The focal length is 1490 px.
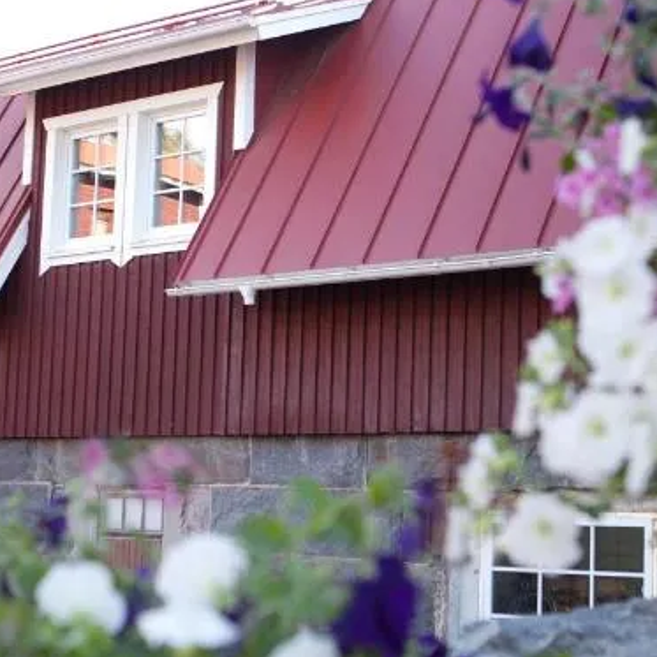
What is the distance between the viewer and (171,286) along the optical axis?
29.1ft

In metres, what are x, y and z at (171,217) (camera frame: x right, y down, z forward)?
(-0.99, -0.70, 9.47)

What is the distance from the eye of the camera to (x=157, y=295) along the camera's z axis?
9.26 metres

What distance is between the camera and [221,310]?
8911 millimetres

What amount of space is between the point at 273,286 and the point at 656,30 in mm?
5737

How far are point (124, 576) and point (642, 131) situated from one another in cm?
104

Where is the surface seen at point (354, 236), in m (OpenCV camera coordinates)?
(0.14, -0.48, 7.89)

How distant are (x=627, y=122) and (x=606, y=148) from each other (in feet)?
0.64

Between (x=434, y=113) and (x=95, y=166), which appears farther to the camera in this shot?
(x=95, y=166)

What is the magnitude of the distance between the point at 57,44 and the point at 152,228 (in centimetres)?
173

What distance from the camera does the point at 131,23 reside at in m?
9.79

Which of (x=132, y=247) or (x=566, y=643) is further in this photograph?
(x=132, y=247)

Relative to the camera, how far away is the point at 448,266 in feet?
24.3

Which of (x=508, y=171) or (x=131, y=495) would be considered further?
(x=131, y=495)

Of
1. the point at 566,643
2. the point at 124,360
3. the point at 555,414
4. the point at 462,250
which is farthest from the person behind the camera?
the point at 124,360

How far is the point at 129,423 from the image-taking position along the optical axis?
9.26 metres

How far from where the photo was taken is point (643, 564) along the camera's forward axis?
24.7ft

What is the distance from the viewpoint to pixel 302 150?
863 centimetres

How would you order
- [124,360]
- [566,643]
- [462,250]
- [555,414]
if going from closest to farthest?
[555,414], [566,643], [462,250], [124,360]

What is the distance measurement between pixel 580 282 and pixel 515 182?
18.1 feet

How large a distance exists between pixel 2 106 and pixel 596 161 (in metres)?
9.49

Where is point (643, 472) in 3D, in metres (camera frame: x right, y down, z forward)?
(0.41, 0.19, 1.92)

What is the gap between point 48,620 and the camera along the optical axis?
1884 millimetres
